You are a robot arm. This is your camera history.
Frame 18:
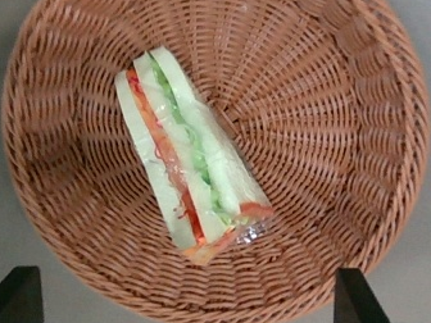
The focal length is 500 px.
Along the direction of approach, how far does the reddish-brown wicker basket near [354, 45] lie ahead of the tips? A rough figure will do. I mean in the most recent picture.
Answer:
Roughly 191 millimeters.
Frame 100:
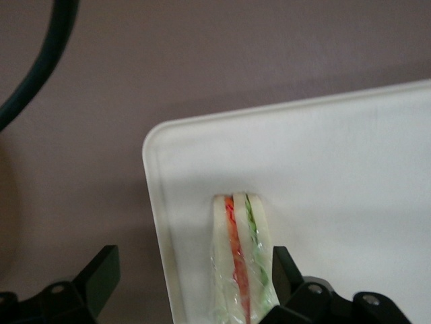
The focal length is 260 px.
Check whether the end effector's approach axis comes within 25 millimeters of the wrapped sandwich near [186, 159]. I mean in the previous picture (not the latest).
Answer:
Yes
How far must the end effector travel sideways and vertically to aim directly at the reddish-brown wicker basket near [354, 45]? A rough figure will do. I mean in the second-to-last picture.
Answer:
Just 99 millimeters to the right and 70 millimeters up.
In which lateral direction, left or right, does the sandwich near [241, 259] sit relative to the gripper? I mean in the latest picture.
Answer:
Looks like right.
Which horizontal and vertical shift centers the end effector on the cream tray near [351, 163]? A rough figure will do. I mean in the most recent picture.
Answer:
Approximately 144 millimeters to the right and 39 millimeters up.
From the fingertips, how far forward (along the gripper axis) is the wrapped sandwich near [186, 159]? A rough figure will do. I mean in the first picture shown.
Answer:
Around 140 millimeters to go.
